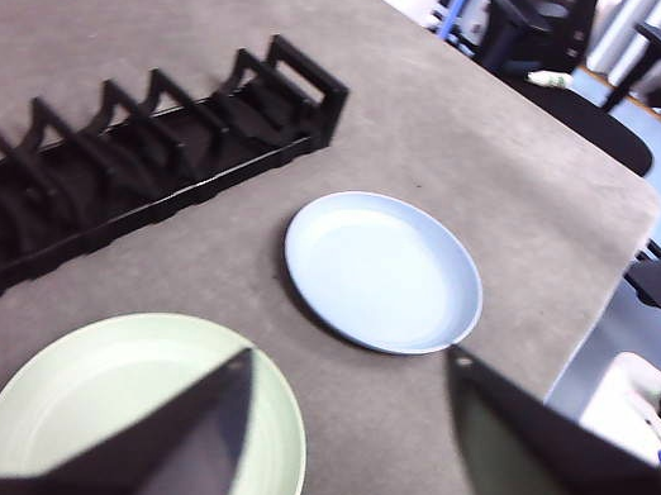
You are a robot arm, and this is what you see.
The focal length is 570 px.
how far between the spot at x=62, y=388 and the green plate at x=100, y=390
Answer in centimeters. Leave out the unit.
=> 2.5
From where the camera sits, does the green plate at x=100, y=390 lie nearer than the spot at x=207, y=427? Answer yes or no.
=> no
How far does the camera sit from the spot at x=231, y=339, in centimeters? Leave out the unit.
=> 44.9
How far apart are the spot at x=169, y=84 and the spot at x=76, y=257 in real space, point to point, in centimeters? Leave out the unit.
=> 20.4
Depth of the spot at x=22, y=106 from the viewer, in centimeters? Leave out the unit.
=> 58.8
